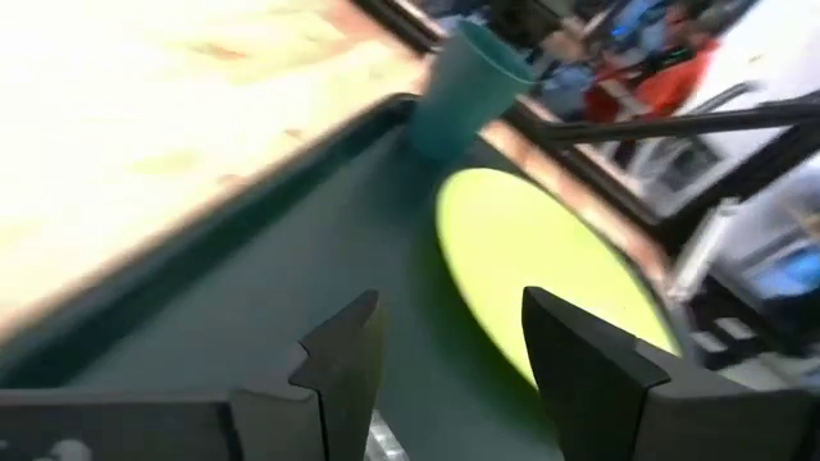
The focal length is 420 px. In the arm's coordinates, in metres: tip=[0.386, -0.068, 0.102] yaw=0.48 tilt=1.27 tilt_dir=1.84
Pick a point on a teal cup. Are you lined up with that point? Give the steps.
Teal cup: pixel (468, 77)
Going straight down, the gripper lands at: (292, 447)
Offset right in the image ≈ 0.048 m
Offset up in the image ≈ 0.260 m
Image right, in the arm's axes = (cos(yaw), sin(yaw)) = (cos(0.48), sin(0.48)) = (0.887, 0.462)
Image up, in the arm's axes = (-sin(yaw), cos(yaw)) = (-0.462, 0.887)
Move = offset right × image right + offset up × image up = 0.048 × (0.887, 0.462) + 0.260 × (-0.462, 0.887) = (-0.078, 0.253) m
Target = tip + move = (0.386, -0.068) + (-0.078, 0.253) = (0.308, 0.185) m
Distance to move = √((-0.078)² + 0.253²) = 0.265 m
Lined up (within 0.02 m)? 0.265 ≥ 0.02, so no
